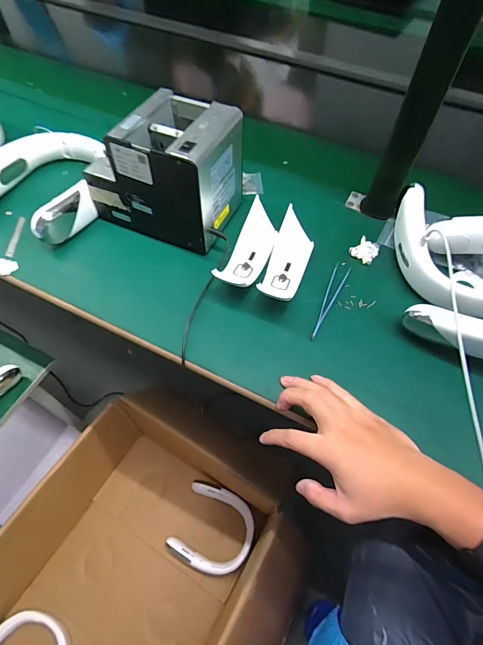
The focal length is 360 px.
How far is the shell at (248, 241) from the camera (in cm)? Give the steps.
Edge pixels: (259, 196), (213, 277)
Real size across the view ≈ 13.0 cm
Size in pixels = √((259 - 213)² + (277 - 196)²) = 93 px
Depth = focal length · real size / size in pixels = 360 · 13.0 / 93 = 50.3 cm
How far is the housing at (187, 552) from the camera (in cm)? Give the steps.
Edge pixels: (231, 491), (195, 570)
Real size across the view ≈ 23.0 cm
Size in pixels = √((231 - 195)² + (570 - 491)²) = 87 px
Depth = focal length · real size / size in pixels = 360 · 23.0 / 87 = 95.2 cm
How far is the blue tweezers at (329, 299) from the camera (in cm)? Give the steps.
Edge pixels: (345, 263), (311, 339)
Real size across the view ≈ 10.8 cm
Size in pixels = √((345 - 311)² + (339 - 263)²) = 83 px
Depth = focal length · real size / size in pixels = 360 · 10.8 / 83 = 46.8 cm
